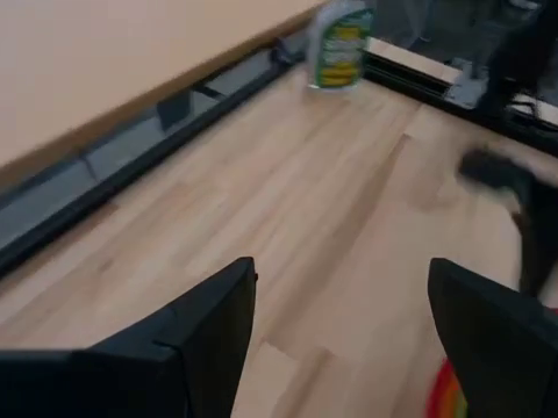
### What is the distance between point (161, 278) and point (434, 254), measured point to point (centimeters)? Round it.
33 cm.

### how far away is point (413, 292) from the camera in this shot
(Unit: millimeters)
423 mm.

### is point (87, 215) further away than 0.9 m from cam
No.

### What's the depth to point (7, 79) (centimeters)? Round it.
57 cm.

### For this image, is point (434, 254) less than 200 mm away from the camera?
No.

